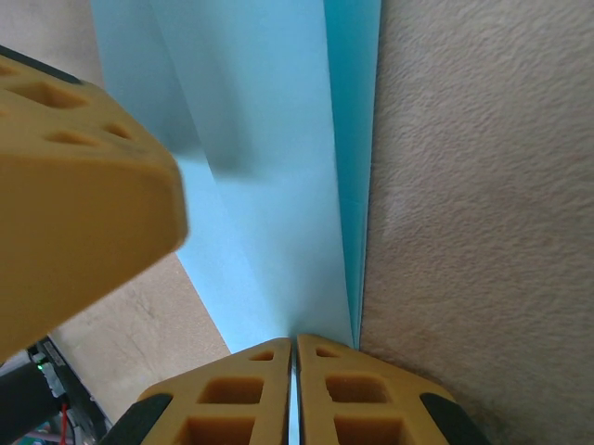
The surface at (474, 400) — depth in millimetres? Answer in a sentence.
In this image, the depth of the surface at (474, 400) is roughly 65 mm.
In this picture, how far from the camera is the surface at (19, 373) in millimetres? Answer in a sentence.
Looking through the camera, the surface at (19, 373) is about 360 mm away.
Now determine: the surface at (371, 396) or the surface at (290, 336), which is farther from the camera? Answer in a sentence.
Looking at the surface at (371, 396) and the surface at (290, 336), the one further back is the surface at (290, 336).
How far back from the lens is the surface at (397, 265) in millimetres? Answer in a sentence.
The estimated depth of the surface at (397, 265) from the camera is 67 mm.
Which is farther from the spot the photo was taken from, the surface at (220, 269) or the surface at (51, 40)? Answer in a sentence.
Measured from the camera, the farther of the surface at (220, 269) and the surface at (51, 40) is the surface at (51, 40).
